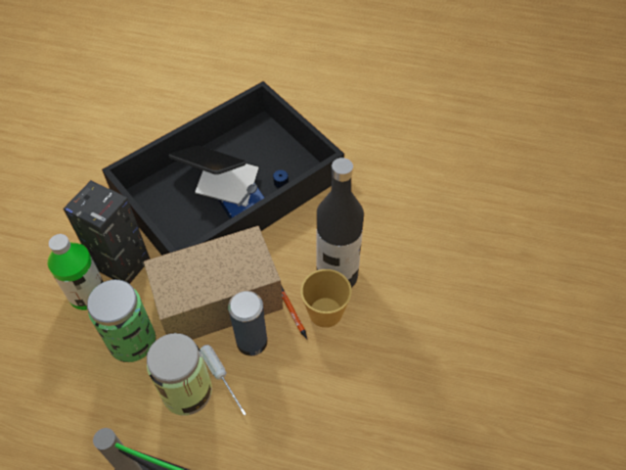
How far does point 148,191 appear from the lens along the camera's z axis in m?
1.317

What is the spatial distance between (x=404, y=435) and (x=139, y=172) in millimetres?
705

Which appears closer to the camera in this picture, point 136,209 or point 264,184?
point 136,209

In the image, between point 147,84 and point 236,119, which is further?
point 147,84

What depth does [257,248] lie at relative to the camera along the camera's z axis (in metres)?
1.124

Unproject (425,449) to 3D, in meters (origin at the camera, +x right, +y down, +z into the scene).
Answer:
(0.174, 0.331, 1.030)

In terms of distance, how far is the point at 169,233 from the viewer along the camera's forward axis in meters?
1.260

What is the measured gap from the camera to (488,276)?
1206 millimetres

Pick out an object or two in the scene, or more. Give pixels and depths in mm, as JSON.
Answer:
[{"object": "pen", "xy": [293, 313], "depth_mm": 1153}, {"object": "jar", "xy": [179, 374], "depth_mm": 953}]

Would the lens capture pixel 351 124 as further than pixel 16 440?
Yes

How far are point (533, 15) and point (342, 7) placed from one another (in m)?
0.465

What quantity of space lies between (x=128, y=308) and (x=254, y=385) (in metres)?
0.242

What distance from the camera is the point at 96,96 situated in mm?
1474

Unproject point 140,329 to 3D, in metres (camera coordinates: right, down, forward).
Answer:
(-0.272, 0.149, 1.052)

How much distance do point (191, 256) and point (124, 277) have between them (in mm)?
146

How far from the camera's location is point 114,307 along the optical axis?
1009mm

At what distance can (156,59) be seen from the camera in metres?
1.542

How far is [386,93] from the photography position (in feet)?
4.840
